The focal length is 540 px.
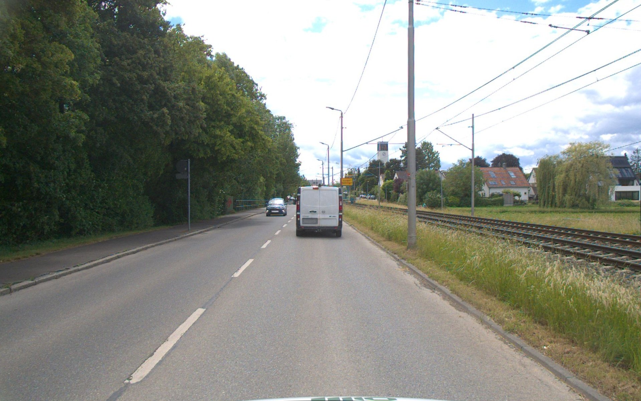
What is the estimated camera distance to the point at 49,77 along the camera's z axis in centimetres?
1234

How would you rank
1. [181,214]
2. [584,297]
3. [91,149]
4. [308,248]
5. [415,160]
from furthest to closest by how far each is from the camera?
[181,214] > [91,149] > [308,248] > [415,160] > [584,297]

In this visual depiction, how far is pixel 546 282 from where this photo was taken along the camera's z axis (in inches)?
260

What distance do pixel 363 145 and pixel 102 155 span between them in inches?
1081

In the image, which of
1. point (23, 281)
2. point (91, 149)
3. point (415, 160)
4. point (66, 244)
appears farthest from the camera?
point (91, 149)

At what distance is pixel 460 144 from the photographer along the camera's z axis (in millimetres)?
47000

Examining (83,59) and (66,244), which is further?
(66,244)

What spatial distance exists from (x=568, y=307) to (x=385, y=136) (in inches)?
1624

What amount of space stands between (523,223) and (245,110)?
1782 cm

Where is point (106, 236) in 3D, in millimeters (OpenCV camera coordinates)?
(-8895, 1514, 21886)

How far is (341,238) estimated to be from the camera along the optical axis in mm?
20778

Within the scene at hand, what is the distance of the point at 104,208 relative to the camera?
22.5m

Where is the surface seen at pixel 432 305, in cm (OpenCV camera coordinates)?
(157, 153, 796)

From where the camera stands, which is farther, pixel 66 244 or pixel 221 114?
pixel 221 114

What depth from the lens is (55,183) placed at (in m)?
17.5

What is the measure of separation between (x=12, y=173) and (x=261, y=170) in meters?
45.0

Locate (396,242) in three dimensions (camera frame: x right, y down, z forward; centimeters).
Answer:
(232, 142, 1776)

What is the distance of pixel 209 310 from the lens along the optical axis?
24.5ft

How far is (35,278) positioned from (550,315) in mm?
9360

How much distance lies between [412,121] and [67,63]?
27.7 feet

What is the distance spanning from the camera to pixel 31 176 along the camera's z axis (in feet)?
52.9

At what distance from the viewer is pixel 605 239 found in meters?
19.2

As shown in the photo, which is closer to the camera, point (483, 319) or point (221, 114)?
point (483, 319)
